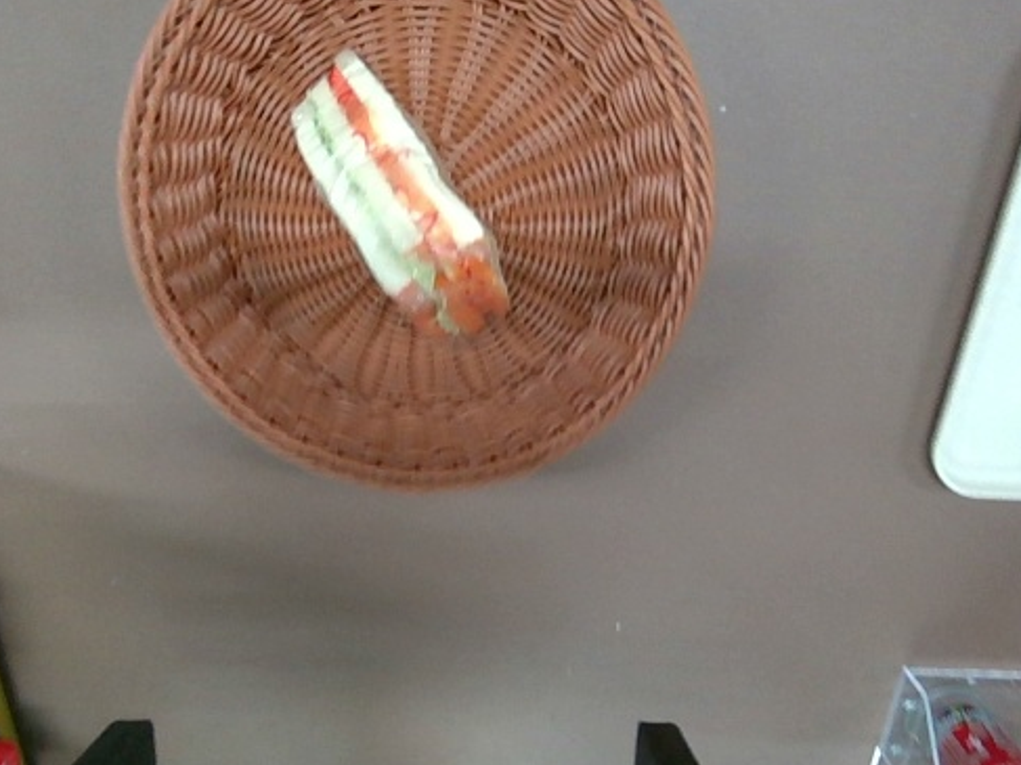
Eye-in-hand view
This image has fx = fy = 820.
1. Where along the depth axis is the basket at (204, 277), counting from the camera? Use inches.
17.4 inches
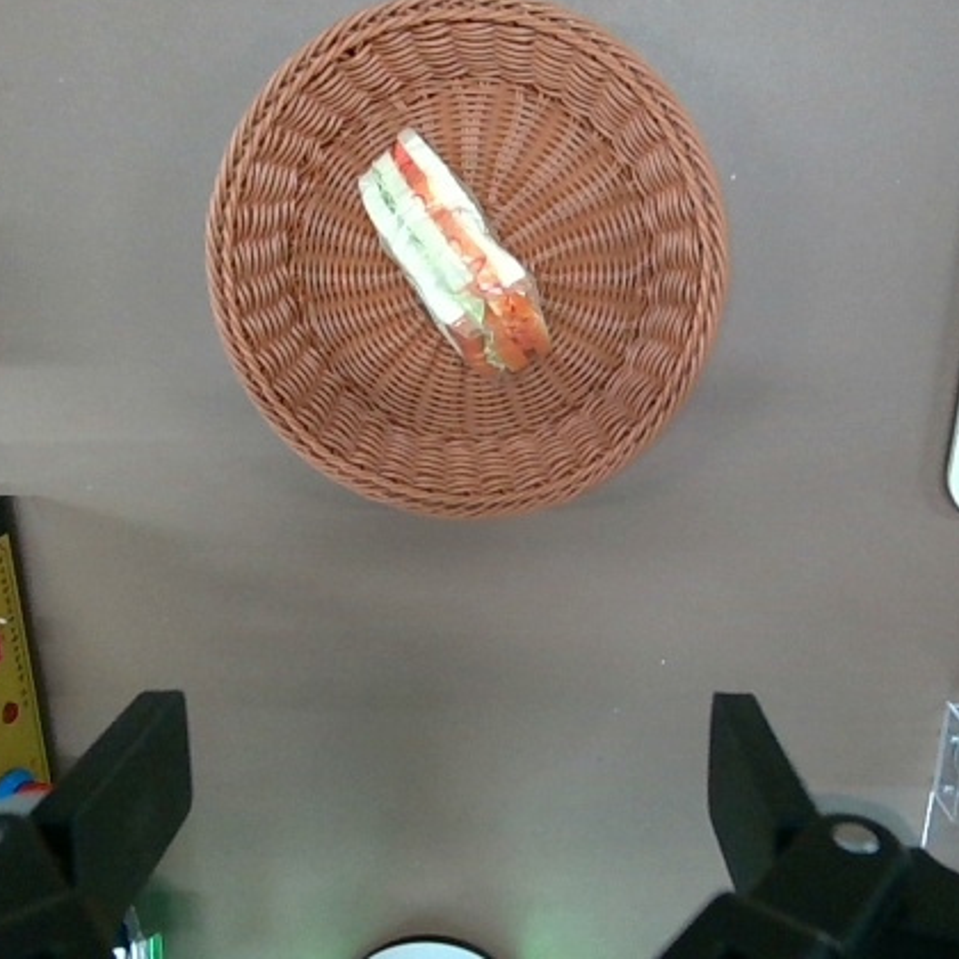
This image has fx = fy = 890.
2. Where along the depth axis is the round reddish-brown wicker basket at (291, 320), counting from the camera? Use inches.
21.4 inches
